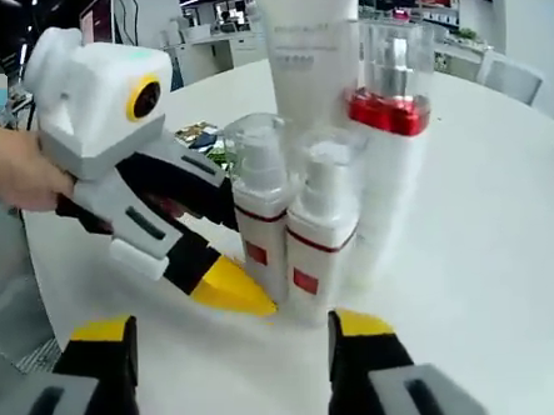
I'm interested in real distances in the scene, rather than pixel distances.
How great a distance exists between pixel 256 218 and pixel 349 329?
0.066 m

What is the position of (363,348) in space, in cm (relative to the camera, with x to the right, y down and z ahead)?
(3.0, 4.5, 7.3)

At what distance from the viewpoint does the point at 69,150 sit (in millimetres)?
97

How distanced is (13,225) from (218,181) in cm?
36.2

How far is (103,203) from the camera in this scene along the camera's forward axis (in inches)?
4.60

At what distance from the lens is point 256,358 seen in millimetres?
145

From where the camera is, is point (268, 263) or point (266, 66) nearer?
point (268, 263)

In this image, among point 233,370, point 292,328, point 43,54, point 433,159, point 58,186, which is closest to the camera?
point 43,54

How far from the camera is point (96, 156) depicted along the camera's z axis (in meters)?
0.106

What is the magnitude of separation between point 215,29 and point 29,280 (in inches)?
170.99

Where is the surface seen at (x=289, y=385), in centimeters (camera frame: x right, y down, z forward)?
(1.2, 10.6, 13.1)

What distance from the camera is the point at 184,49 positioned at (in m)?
3.101

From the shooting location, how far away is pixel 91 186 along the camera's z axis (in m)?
0.115

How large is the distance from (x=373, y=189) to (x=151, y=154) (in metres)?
0.135

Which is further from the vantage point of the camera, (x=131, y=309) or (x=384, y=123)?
(x=131, y=309)

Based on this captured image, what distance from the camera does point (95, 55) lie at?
3.44 inches

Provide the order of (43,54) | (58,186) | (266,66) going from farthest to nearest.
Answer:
(266,66) > (58,186) > (43,54)

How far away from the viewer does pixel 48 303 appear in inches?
6.49

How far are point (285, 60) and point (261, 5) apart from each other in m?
0.037

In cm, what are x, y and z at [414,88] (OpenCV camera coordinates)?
(6.4, -5.1, 9.7)

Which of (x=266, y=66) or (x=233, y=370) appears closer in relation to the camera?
(x=233, y=370)

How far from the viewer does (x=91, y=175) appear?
112mm

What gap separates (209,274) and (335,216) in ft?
0.230
